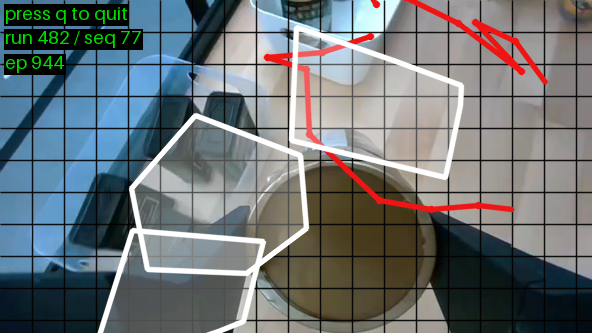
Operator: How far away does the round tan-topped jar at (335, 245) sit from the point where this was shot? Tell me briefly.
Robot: Around 8.9 cm.
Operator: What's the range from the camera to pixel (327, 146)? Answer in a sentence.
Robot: Its depth is about 10.4 cm.
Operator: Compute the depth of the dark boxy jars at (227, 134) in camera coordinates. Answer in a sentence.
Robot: The depth is 24.3 cm.
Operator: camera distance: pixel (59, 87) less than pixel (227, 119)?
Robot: no
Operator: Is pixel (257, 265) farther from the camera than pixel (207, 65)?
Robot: no
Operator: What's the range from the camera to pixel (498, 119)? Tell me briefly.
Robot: 31.6 cm, roughly.
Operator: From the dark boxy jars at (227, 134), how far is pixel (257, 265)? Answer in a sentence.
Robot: That's roughly 16.9 cm.
